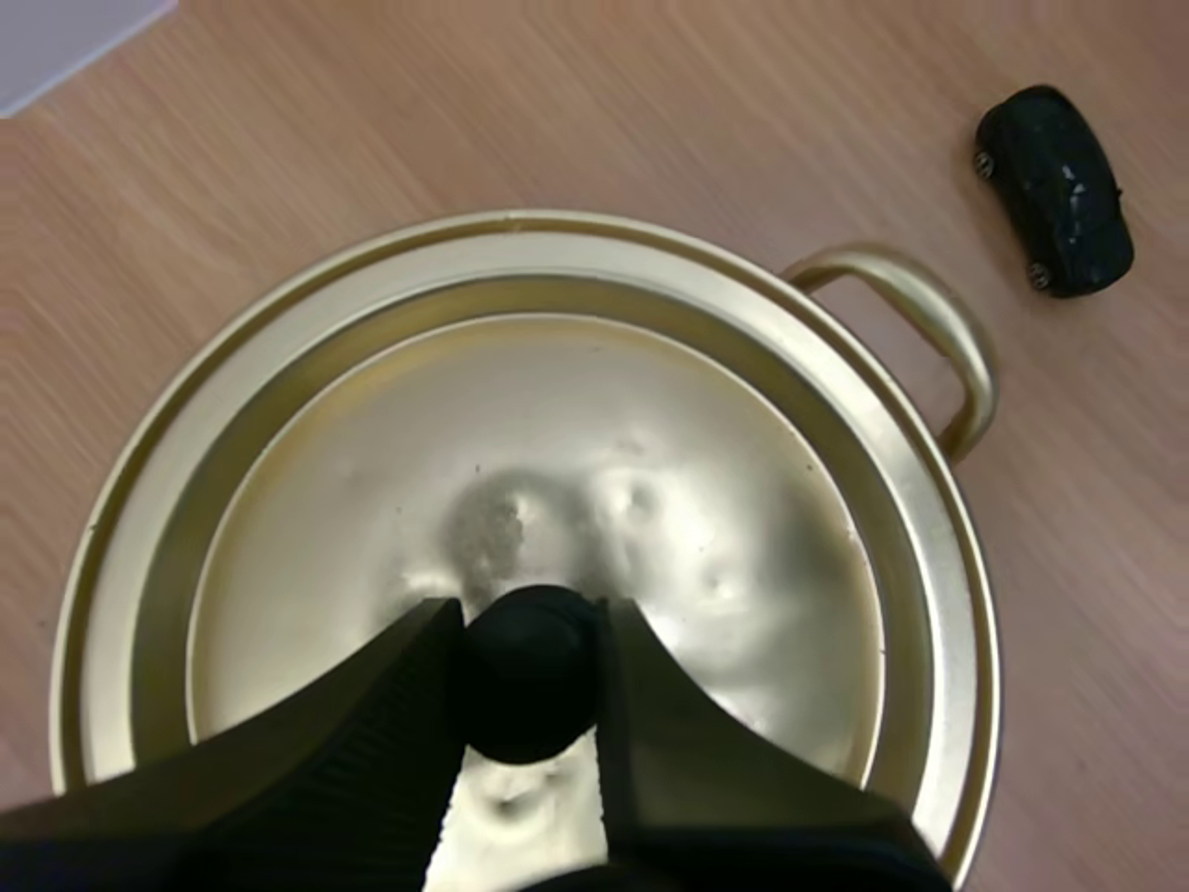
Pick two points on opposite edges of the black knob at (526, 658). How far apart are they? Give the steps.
Actual span ≈ 2.8 cm
Edges: (526, 588), (526, 764)
Span in pixels = 764 - 588 = 176 px
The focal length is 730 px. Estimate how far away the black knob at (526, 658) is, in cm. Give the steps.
Depth = focal length · actual span / span in pixels = 730 · 2.8 / 176 = 11.6 cm
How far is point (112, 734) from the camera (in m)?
0.130
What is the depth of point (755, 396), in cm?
15.0
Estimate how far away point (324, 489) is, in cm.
14.7
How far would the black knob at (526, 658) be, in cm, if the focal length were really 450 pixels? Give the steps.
Depth = focal length · actual span / span in pixels = 450 · 2.8 / 176 = 7.2 cm
